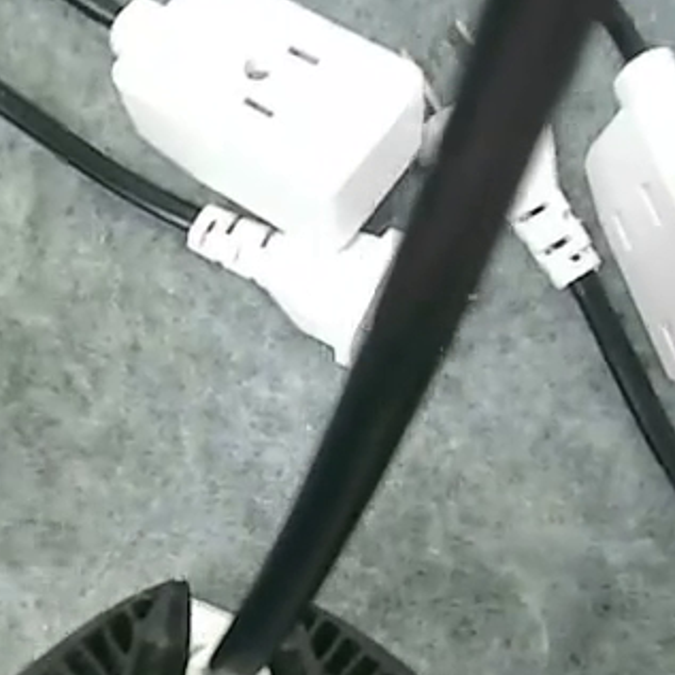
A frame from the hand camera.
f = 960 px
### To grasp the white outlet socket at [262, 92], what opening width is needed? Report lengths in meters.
About 0.034 m

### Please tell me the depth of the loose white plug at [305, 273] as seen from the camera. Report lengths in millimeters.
About 173 mm

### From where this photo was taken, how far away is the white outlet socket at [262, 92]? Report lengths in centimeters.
About 16.2 cm

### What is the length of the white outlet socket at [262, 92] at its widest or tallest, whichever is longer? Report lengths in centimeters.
About 5.9 cm

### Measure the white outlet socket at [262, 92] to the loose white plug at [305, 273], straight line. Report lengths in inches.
About 1.2 in

